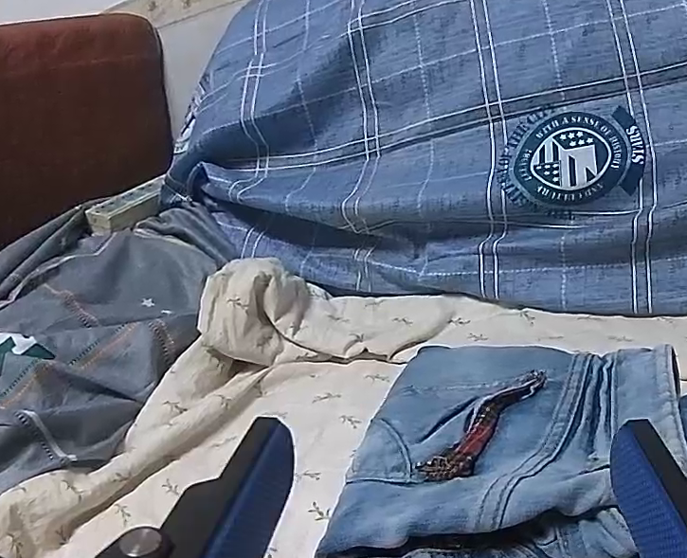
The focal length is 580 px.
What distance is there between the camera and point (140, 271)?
672 mm

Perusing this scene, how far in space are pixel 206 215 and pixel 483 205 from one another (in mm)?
378

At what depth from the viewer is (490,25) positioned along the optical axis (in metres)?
0.602

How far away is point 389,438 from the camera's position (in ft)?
1.155

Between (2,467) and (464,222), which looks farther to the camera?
(464,222)

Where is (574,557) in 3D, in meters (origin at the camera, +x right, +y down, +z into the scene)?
(0.106, 0.136, 0.240)

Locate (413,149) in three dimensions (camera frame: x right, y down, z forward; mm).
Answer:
(79, -150, 658)

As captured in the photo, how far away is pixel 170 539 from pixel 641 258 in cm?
54.0

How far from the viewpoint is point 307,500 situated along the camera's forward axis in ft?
1.267

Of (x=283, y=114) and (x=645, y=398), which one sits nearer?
(x=645, y=398)

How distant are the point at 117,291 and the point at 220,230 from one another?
17.0 cm

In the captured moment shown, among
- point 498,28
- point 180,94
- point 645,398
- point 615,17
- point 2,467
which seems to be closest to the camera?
point 645,398

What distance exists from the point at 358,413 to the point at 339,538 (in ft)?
0.681

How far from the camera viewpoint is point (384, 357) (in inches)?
22.63

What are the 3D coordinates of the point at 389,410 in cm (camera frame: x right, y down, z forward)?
(3.0, 8.8, 38.3)

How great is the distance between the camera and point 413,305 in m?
0.629

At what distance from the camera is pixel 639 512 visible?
99mm

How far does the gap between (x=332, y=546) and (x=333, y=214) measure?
42.4 centimetres

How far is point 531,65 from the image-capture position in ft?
1.908

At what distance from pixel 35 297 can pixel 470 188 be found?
48.5 cm

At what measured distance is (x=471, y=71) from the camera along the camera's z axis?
24.27 inches

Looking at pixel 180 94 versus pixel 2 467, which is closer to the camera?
pixel 2 467

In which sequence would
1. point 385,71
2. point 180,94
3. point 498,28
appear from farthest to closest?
point 180,94, point 385,71, point 498,28
